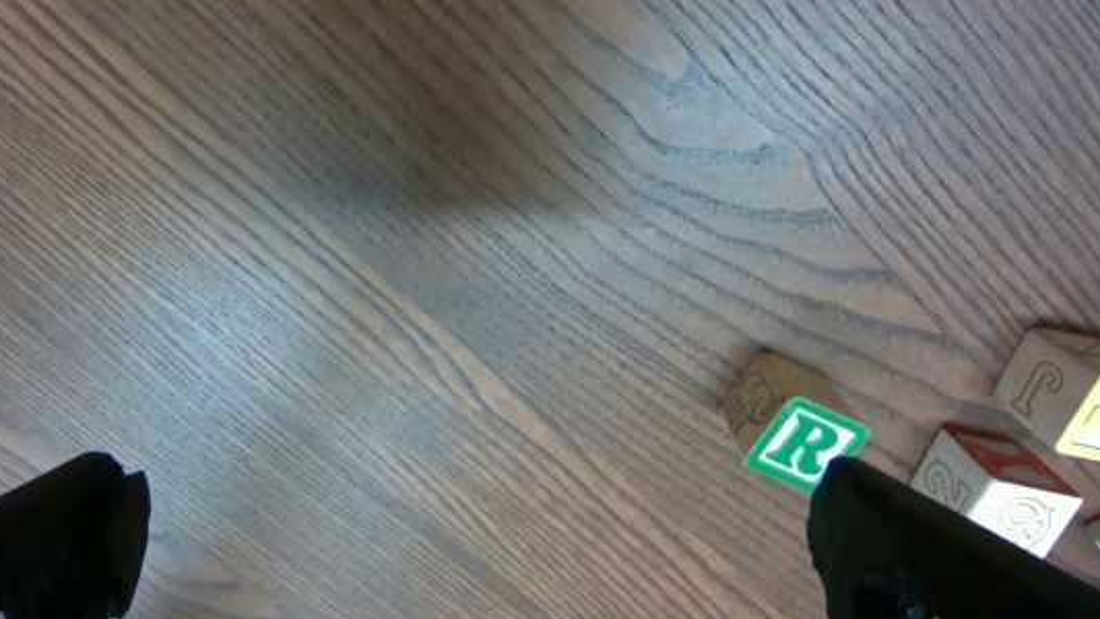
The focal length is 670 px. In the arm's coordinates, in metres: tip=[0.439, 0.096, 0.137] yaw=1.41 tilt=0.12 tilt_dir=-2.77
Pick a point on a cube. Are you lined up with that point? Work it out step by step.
Cube: pixel (981, 473)
Going straight down, the gripper lands at: (479, 211)
Error right in the image ≈ 0.171 m
Error up in the image ≈ -0.078 m
Image right, in the arm's axes = (cos(yaw), sin(yaw)) = (cos(1.41), sin(1.41)) = (0.160, 0.987)
Image up, in the arm's axes = (-sin(yaw), cos(yaw)) = (-0.987, 0.160)
Move = error right · image right + error up · image up = 0.171 · (0.160, 0.987) + (-0.078) · (-0.987, 0.160) = (0.104, 0.156) m
Target = tip + move = (0.439, 0.096) + (0.104, 0.156) = (0.543, 0.252) m
Length of the move = √(0.104² + 0.156²) = 0.187 m
Lined up (within 0.02 m)? 0.187 ≥ 0.02, so no
